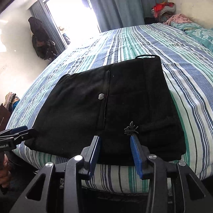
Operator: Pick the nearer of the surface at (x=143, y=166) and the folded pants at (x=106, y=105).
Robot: surface at (x=143, y=166)
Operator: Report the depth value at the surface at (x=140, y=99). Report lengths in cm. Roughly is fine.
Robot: 14
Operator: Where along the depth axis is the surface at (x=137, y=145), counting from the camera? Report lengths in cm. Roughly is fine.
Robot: 9
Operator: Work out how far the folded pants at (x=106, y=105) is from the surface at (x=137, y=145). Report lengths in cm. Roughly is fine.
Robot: 8
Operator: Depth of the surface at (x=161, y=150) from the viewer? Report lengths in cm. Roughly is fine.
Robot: 10
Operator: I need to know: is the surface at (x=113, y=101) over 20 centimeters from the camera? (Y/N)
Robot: N
